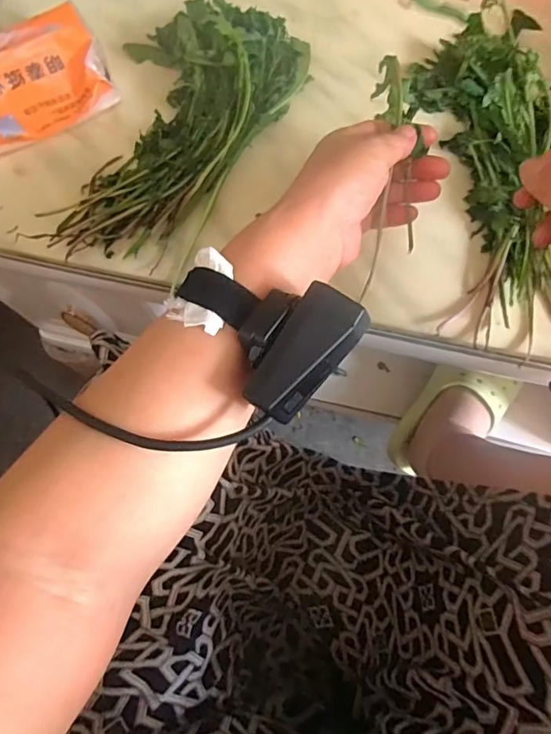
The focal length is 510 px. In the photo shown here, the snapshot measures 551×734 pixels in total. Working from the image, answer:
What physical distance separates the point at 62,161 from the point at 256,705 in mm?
478

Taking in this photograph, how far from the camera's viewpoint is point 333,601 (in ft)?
1.69

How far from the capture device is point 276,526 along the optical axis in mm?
475

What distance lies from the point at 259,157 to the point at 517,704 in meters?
0.41

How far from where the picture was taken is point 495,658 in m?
0.33

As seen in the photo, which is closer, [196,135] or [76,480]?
[76,480]

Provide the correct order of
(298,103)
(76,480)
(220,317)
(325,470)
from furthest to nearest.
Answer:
(325,470)
(298,103)
(220,317)
(76,480)

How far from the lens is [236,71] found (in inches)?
15.84

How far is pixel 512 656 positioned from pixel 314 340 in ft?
0.73

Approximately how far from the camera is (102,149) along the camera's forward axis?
438 millimetres

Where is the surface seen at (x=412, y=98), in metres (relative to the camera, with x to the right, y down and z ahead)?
(0.128, -0.251, 0.447)

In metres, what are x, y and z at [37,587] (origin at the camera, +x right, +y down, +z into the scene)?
(-0.101, 0.091, 0.226)

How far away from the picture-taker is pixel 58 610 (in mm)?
230

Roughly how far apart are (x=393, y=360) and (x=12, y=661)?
626 mm

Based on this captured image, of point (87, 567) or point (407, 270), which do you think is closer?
point (87, 567)

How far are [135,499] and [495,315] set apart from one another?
299 millimetres

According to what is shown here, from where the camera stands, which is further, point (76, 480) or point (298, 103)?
point (298, 103)

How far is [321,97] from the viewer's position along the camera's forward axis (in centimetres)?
44.8

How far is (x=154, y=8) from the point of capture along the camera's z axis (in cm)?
48.5

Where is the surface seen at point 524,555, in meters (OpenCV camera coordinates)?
(0.154, 0.113, 0.330)

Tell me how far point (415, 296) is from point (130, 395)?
249 mm

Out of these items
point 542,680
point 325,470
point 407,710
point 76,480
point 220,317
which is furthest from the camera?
point 325,470

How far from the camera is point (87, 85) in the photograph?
424 mm
